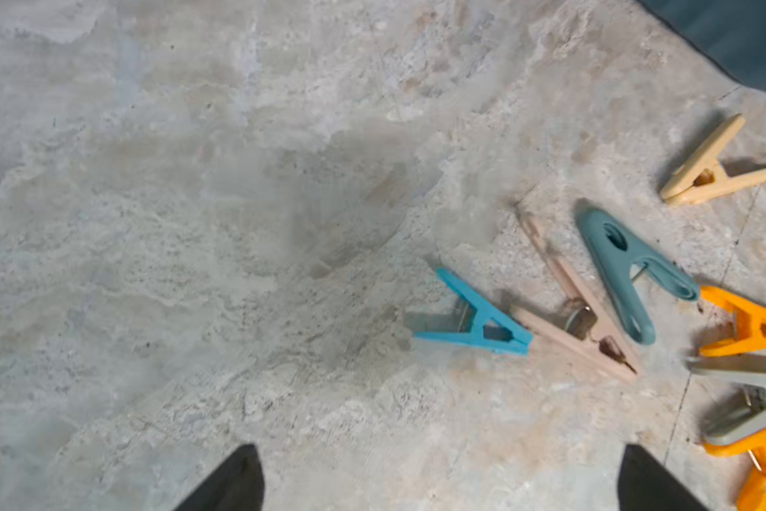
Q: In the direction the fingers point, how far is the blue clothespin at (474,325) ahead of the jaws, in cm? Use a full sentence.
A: For the fingertips to be even with the blue clothespin at (474,325), the arm must advance 7.8 cm.
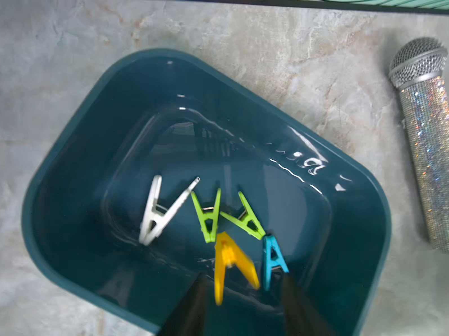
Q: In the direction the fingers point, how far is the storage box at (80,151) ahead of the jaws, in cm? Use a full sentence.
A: For the fingertips to be even with the storage box at (80,151), the arm must advance 6.2 cm.
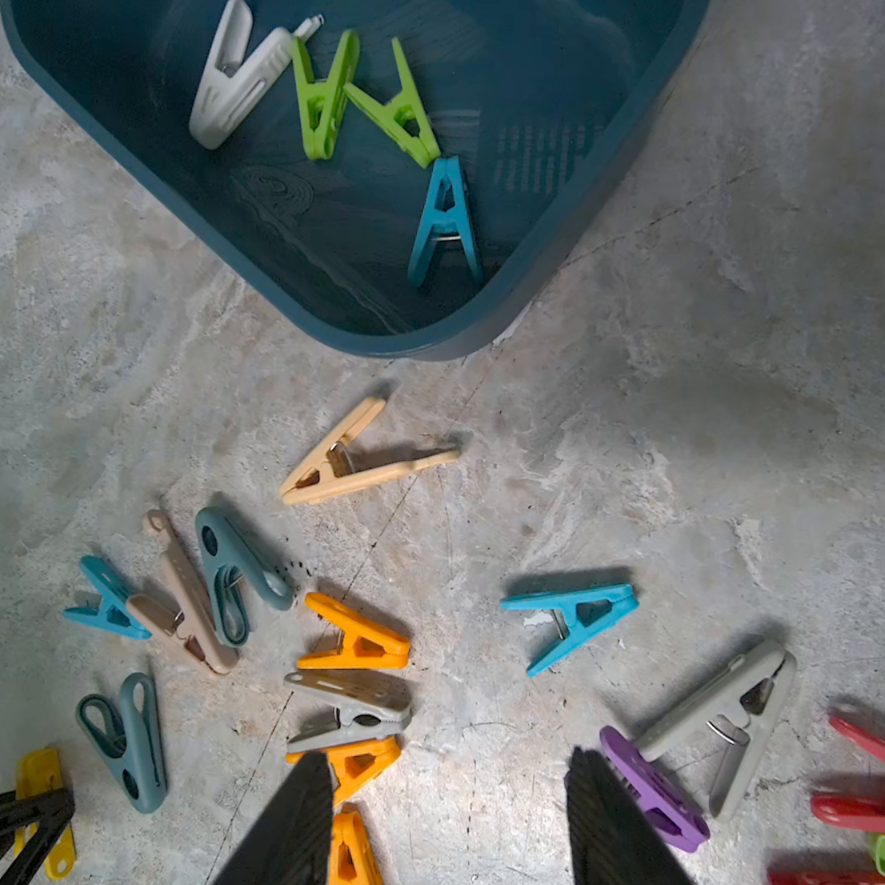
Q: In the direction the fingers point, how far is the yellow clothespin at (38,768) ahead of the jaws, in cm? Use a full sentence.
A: For the fingertips to be even with the yellow clothespin at (38,768), the arm must advance 11.3 cm.
